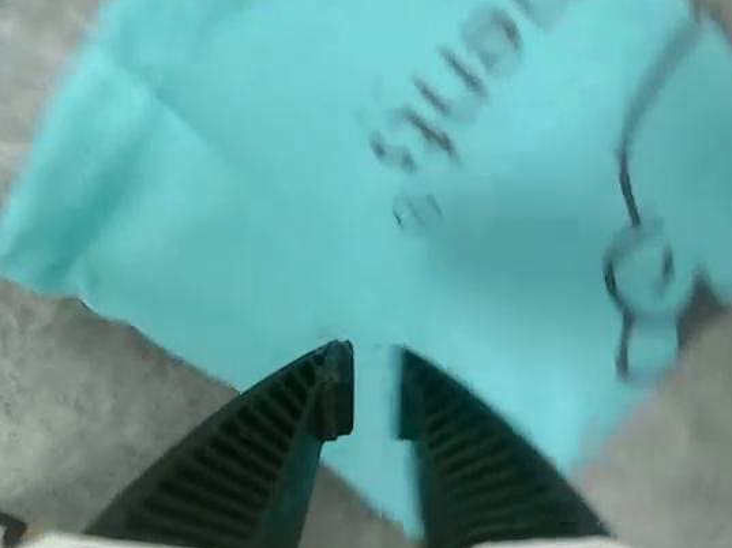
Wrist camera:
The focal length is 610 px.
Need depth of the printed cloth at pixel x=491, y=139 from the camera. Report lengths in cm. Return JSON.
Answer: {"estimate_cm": 15.7}
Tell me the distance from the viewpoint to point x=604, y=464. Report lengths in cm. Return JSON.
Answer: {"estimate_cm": 18.9}
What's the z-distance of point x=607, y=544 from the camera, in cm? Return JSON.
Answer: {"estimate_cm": 7.4}
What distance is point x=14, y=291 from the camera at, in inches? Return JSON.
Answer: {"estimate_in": 7.2}
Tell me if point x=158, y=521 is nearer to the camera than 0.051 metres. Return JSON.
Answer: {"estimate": false}
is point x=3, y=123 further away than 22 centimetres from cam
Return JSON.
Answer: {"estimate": false}
